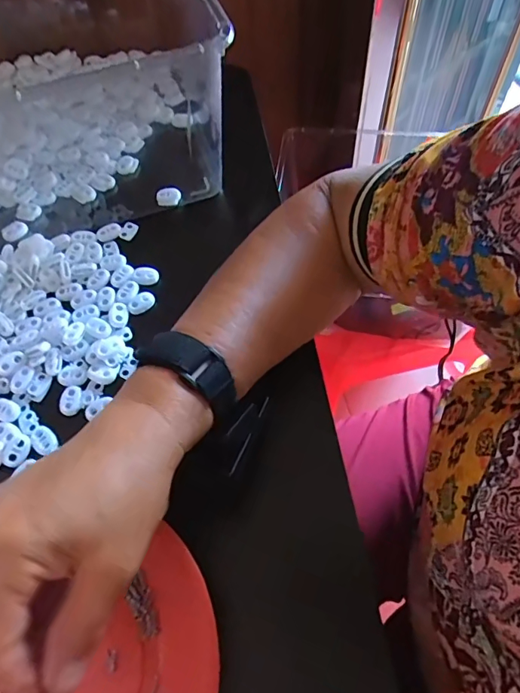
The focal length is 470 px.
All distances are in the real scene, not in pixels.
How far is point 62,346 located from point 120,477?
7.24 inches

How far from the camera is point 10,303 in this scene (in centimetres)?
39.0

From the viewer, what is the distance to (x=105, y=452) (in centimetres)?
22.1

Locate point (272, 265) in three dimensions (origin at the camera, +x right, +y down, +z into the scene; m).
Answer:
(0.008, -0.051, 0.298)

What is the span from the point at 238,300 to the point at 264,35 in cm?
54.4

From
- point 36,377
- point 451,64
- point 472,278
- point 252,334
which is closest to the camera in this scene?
point 472,278

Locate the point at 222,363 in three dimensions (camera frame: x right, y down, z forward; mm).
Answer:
(-21, 9, 264)

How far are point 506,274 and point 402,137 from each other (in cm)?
55.5

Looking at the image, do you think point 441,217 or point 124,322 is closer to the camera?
point 441,217

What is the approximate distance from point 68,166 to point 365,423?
377 millimetres

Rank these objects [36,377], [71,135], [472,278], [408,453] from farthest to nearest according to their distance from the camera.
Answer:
[71,135] → [408,453] → [36,377] → [472,278]

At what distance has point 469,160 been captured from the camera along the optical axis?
0.758ft

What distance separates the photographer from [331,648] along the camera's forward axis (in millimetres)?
340

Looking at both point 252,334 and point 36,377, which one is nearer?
point 252,334

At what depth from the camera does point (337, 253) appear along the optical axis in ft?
1.022

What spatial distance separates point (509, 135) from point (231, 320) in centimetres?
16.6

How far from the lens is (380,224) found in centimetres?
27.2

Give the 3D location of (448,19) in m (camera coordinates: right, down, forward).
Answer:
(0.276, -0.478, 0.692)

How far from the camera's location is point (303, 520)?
0.377 meters

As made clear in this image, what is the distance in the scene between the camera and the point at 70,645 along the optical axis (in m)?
0.208

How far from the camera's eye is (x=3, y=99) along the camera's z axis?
1.609 feet

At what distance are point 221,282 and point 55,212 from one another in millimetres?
226
